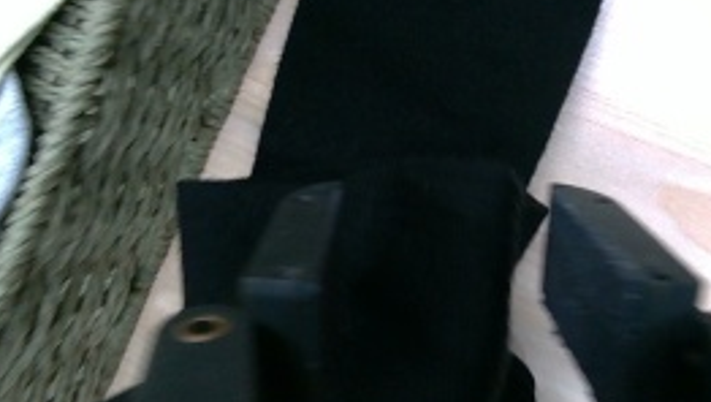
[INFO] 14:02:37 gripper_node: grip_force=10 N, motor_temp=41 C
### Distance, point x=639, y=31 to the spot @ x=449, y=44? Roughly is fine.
53 mm.

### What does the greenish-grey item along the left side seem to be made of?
It seems to be made of woven plant fibre, such as seagrass.

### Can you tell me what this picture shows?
A blurry close-up shows dark gripper parts over black cloth on a pale wooden surface, with a woven basket-like item on the left.

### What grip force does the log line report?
10 N

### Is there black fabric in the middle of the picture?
Yes, there is.

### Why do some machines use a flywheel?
A flywheel stores rotational energy and helps keep the machine's speed steady.

